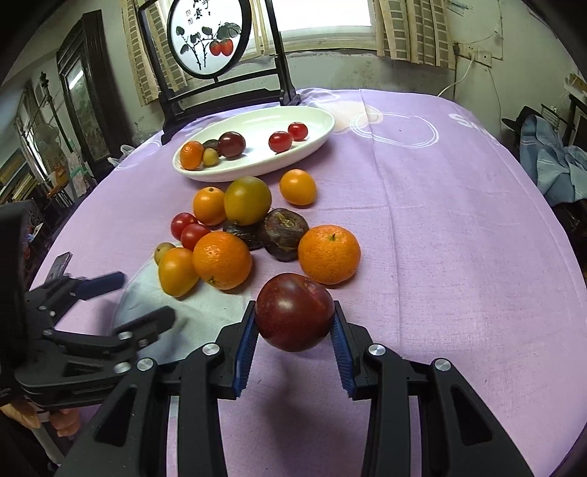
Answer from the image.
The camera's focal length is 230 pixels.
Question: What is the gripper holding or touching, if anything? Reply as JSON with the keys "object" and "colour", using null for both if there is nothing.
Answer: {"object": "round fruit", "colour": "dark red"}

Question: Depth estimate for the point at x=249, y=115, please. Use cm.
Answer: That's 38.6cm.

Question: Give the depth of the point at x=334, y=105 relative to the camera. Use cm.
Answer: Looks like 39.2cm.

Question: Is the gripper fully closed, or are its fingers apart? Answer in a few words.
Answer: Fingers apart, around an object

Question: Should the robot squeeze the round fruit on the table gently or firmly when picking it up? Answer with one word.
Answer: Gently

